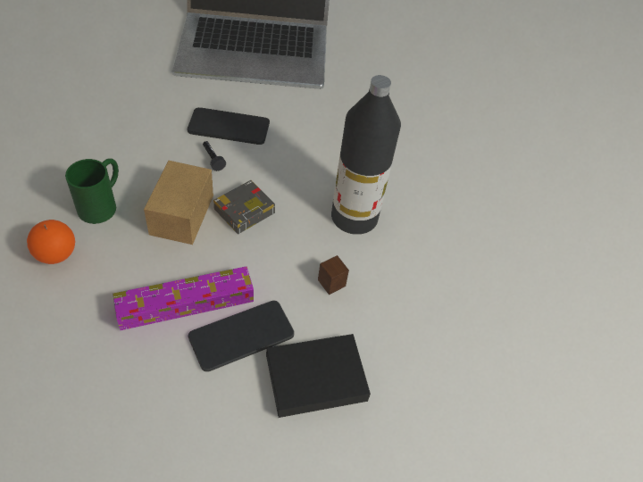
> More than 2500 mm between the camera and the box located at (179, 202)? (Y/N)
N
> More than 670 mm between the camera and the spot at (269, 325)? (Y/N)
Y
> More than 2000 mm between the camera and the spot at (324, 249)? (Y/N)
N
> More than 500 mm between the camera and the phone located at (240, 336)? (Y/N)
Y
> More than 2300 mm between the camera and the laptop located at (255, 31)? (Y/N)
N
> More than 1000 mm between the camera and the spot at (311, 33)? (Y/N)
Y
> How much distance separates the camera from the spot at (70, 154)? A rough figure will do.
1254 mm
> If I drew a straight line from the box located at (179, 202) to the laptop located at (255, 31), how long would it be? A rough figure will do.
582 mm
